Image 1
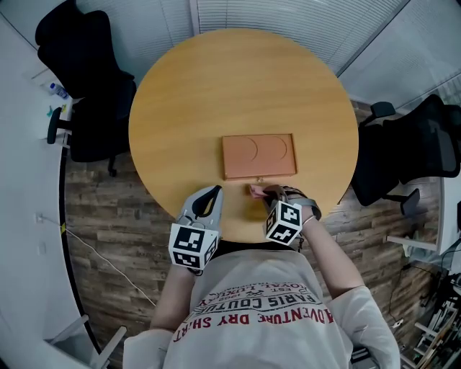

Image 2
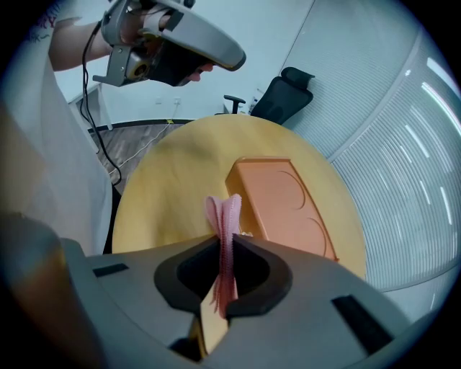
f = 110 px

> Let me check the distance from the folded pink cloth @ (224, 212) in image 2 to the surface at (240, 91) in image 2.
It comes to 1778 mm.
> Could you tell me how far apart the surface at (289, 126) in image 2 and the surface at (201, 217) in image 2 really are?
Roughly 1285 mm in a straight line.
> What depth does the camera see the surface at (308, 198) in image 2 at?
The surface at (308, 198) in image 2 sits about 205 mm away.
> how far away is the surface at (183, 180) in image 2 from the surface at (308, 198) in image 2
Looks like 274 mm.
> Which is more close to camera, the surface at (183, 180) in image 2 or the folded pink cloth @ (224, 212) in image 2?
That would be the folded pink cloth @ (224, 212) in image 2.
